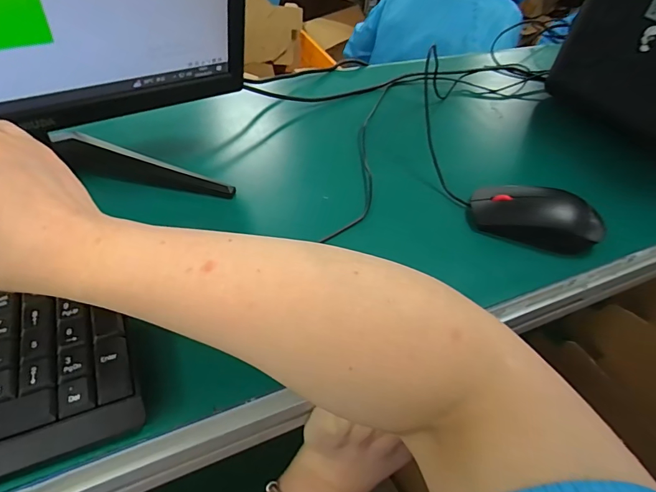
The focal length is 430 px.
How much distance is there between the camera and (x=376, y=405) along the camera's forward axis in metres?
0.209

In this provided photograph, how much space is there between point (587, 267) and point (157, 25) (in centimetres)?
38.7

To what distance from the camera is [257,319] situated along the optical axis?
0.205 meters

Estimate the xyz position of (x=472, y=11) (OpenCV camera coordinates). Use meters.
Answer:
(0.351, -0.572, 1.042)

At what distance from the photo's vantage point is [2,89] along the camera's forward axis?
0.912 feet

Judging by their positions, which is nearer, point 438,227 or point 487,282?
point 487,282

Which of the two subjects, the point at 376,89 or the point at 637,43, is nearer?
the point at 637,43

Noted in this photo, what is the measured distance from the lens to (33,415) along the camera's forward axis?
0.214m

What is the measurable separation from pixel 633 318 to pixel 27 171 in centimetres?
50.1

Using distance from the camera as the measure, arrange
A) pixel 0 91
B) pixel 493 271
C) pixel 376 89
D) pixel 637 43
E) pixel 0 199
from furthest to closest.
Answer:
pixel 376 89 > pixel 637 43 > pixel 493 271 > pixel 0 91 > pixel 0 199

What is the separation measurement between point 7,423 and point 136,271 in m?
0.106

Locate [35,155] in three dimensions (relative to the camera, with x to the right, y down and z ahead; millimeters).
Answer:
(-154, -48, 216)

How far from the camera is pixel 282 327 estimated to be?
204 millimetres

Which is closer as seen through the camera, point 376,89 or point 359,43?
point 376,89

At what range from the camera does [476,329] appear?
0.213 m

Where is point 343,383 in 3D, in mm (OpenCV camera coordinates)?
(7, 66, 208)

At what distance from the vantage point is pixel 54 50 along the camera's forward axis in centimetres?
28.1

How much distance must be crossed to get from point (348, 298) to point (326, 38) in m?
2.306

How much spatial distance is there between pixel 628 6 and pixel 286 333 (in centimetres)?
48.7

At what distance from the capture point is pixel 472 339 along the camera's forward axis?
0.210 m

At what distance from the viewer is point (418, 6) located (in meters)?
1.123

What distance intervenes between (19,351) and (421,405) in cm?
22.1

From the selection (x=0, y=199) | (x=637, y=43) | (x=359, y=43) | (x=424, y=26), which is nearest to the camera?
(x=0, y=199)
